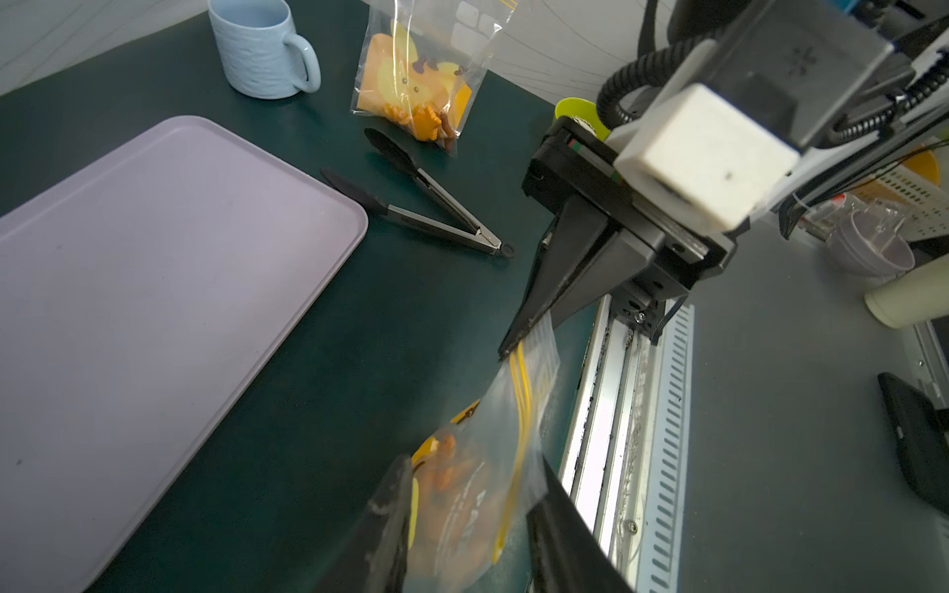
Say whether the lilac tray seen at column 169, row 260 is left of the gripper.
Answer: Yes.
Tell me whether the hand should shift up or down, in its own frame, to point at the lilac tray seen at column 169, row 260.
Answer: Down.
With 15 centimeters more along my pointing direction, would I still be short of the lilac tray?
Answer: Yes.
